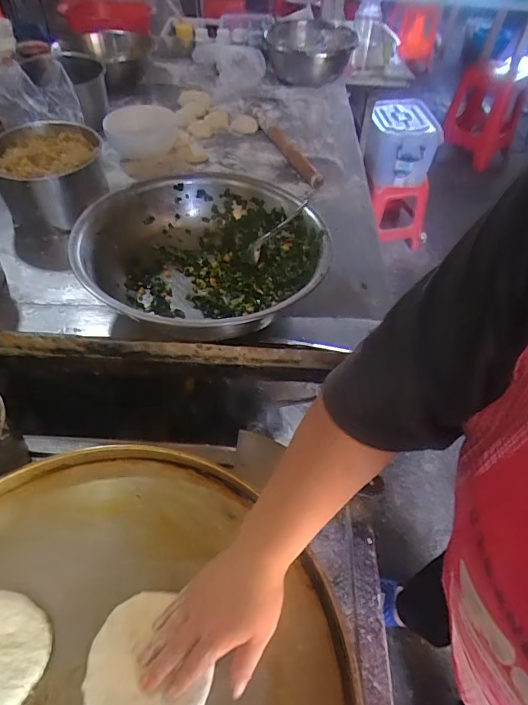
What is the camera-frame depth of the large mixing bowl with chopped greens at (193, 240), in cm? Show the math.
Edges: (68, 256), (329, 256)
Physical size parallel to the image plane ≈ 42.1 cm
Size in the image = 329 - 68 = 261 px
Focal length ≈ 460 px
Distance = focal length * physical size / size in the image = 460 * 42.1 / 261 = 74.2 cm
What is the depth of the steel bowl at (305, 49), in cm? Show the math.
Edges: (265, 44), (357, 44)
Physical size parallel to the image plane ≈ 29.2 cm
Size in the image = 357 - 265 = 92 px
Distance = focal length * physical size / size in the image = 460 * 29.2 / 92 = 146.0 cm
